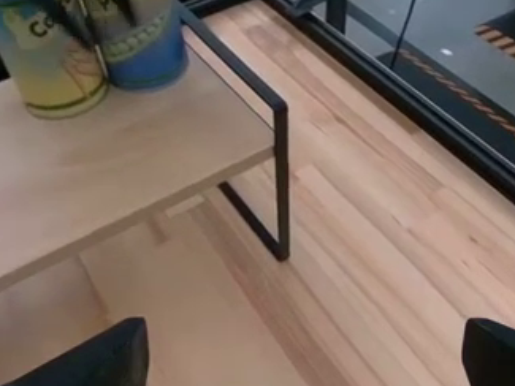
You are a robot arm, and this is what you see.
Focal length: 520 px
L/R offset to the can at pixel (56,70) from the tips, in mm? Close to 159 mm left.
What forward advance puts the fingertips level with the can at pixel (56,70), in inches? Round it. It's 11 in.
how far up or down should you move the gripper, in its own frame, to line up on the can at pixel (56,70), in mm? You'd move 46 mm up.
